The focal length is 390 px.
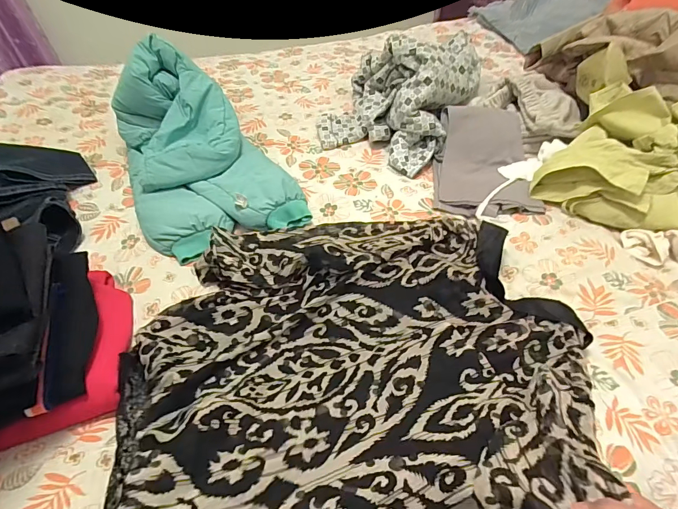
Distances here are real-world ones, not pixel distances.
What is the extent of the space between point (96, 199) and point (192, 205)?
0.763 feet

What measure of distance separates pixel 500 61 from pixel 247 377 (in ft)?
3.967

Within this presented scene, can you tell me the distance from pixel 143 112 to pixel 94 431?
0.601 m

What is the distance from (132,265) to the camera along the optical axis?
0.672 m

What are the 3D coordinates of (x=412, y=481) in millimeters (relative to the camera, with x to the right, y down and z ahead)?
(72, 221, 382)

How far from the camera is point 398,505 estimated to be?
37.1cm

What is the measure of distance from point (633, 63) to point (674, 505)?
0.792 meters

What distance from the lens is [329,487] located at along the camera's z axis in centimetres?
39.3

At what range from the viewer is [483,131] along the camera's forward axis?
84.0cm

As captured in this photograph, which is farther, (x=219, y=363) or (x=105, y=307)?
(x=105, y=307)

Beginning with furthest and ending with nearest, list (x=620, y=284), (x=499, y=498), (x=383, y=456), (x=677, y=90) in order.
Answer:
(x=677, y=90)
(x=620, y=284)
(x=383, y=456)
(x=499, y=498)

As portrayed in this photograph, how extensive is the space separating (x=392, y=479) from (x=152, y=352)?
33.5 centimetres

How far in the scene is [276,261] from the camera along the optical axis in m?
0.630

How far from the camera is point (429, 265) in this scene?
2.093ft

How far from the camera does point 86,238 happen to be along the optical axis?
0.708 m

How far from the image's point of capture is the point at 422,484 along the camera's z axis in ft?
1.239

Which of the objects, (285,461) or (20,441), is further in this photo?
(20,441)

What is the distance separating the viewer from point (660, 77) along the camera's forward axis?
79.0cm

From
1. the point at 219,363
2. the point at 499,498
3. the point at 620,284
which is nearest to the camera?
the point at 499,498

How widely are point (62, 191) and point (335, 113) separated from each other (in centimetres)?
61.9

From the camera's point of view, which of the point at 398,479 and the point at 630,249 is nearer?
the point at 398,479

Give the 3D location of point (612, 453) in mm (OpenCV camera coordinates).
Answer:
(330, 240, 471)

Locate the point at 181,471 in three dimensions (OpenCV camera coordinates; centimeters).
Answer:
(-15.7, 21.6, 39.0)
